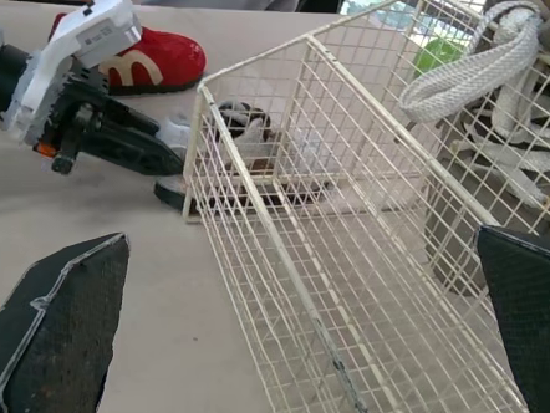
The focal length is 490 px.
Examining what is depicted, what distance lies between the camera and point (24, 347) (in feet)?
0.198

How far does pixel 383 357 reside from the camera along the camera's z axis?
0.286 m

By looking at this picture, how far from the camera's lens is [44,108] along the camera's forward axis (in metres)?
0.283

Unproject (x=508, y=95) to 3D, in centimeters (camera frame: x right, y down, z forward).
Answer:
(11.6, -5.5, 24.1)

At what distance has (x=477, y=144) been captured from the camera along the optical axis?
0.266 m

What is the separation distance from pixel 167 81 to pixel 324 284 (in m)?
0.260

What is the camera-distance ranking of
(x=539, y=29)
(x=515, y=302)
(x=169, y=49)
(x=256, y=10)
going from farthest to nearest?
1. (x=256, y=10)
2. (x=169, y=49)
3. (x=539, y=29)
4. (x=515, y=302)

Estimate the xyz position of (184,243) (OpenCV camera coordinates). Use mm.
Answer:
(-61, 24, 324)

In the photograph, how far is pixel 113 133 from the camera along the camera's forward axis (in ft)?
1.018

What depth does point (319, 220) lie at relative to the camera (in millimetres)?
371

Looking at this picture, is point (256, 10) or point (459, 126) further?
point (256, 10)

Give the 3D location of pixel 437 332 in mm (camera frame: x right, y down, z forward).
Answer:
(102, 80, 309)

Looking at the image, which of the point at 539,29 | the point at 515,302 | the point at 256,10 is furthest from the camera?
the point at 256,10

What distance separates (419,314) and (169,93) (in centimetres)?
30.9

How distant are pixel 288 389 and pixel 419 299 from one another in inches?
4.77

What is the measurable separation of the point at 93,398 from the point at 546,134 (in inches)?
9.38

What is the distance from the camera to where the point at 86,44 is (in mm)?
282

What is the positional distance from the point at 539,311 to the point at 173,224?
0.279 metres

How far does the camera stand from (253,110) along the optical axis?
0.353 metres

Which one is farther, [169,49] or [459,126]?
[169,49]

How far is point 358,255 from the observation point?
0.352 m

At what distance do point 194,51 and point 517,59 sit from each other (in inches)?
12.85

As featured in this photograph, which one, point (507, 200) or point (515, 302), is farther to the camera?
point (507, 200)
